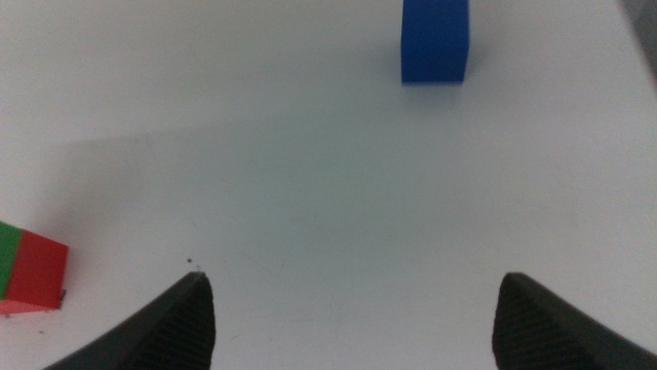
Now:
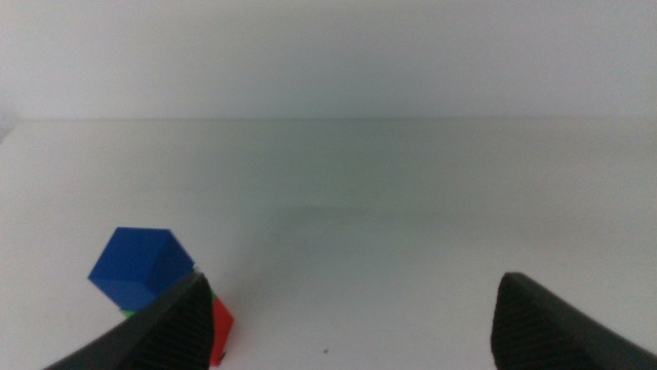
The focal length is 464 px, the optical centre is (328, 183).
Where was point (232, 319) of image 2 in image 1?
[66, 246]
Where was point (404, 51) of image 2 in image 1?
out of view
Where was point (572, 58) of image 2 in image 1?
out of view
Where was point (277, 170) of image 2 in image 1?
[91, 39]
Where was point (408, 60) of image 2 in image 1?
out of view
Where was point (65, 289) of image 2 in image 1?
out of view
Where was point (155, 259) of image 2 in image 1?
out of view
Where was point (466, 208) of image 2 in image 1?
[335, 43]
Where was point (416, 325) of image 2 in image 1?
[293, 202]
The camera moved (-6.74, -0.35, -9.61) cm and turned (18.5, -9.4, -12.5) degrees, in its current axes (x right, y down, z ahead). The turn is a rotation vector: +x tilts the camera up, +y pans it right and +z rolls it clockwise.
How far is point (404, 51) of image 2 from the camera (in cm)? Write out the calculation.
Same point in image 1: out of view, so can't triangulate
Depth ≈ 59.0 cm
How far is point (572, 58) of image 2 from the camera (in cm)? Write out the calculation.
Same point in image 1: out of view, so can't triangulate
Depth ≈ 54.7 cm
